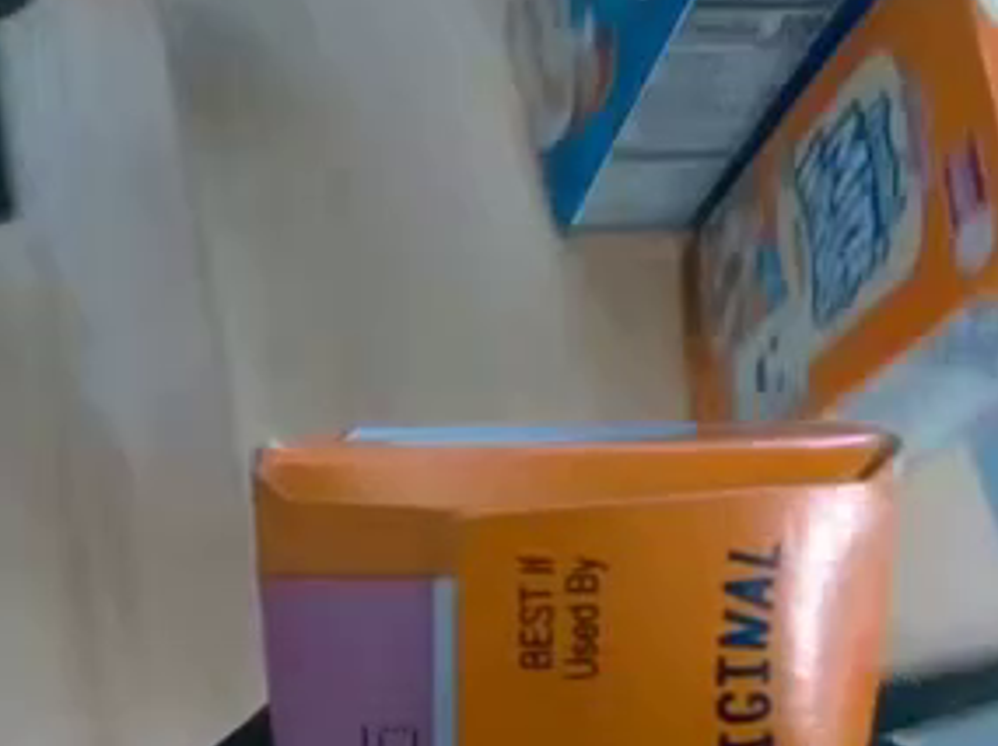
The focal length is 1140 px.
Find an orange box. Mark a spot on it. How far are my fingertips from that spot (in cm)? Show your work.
Where the fingertips would meet: at (548, 708), depth ≈ 10.9 cm
Orange box: at (964, 225), depth ≈ 19.6 cm
Forward = object depth − fingertip depth = 19.6 − 10.9 = 8.7 cm
Right of the fingertips ≈ 8.1 cm
Down from the fingertips ≈ -6.9 cm
Distance = √(forward² + right² + down²) = √(8.7² + 8.1² + (-6.9)²) = 13.7 cm
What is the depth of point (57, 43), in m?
0.470
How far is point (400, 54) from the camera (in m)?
0.318
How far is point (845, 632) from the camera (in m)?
0.070
